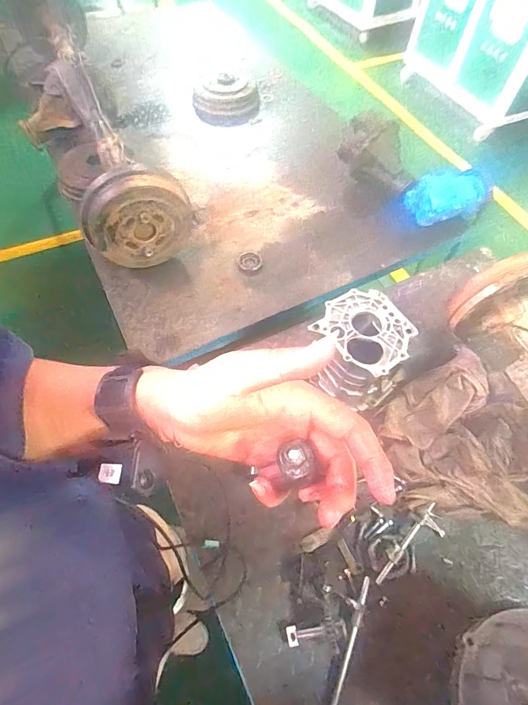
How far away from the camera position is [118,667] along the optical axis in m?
0.34

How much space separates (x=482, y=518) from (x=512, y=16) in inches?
83.46

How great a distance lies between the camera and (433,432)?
0.76 meters

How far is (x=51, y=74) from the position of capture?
1054mm

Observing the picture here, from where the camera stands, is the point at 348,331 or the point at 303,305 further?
the point at 303,305

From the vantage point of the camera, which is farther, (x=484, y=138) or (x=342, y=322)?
(x=484, y=138)

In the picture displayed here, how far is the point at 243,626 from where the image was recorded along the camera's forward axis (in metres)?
0.63

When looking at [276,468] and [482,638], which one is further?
[482,638]

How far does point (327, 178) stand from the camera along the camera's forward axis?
3.941 ft

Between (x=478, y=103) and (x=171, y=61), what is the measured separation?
5.246 ft

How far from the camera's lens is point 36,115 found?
118.2 cm

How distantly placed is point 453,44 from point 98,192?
2.12 m

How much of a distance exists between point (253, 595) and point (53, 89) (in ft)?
4.59

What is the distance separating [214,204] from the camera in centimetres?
114.5

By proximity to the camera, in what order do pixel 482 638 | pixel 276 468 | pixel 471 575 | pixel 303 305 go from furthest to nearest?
pixel 303 305, pixel 471 575, pixel 482 638, pixel 276 468

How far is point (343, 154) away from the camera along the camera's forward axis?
43.41 inches

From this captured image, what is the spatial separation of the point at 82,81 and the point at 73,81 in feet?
0.11

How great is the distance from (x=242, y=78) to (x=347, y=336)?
1.14 metres

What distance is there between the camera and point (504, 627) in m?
0.59

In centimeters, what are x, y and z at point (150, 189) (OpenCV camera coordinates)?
(-24.6, -35.4, 81.2)

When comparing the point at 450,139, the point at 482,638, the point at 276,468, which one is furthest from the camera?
the point at 450,139

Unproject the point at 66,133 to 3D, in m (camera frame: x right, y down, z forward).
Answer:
(-0.622, -0.692, 1.177)

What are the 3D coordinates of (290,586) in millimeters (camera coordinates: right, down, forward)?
(46, 413, 659)
